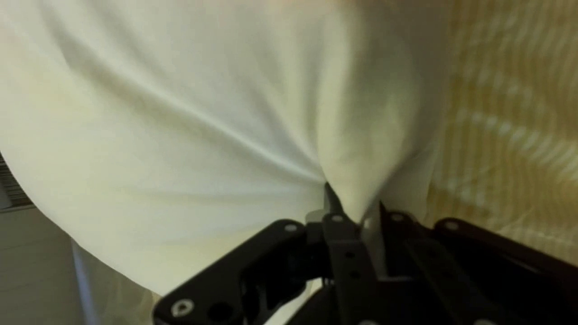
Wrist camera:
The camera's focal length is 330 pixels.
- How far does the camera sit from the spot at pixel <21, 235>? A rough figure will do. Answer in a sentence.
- The range from the camera to the spot at pixel <21, 235> is 1297 millimeters.
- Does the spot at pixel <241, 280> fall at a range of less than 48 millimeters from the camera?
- no
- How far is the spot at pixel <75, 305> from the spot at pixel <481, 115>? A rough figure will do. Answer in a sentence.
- The distance separating the spot at pixel <75, 305> and the spot at pixel <481, 115> is roughly 1754 millimeters.
